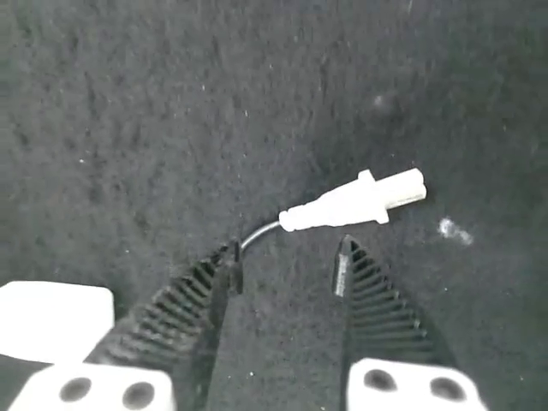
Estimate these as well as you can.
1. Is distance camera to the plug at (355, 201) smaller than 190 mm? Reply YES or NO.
YES
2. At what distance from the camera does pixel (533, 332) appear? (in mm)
158
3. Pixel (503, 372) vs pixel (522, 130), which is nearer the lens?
pixel (522, 130)
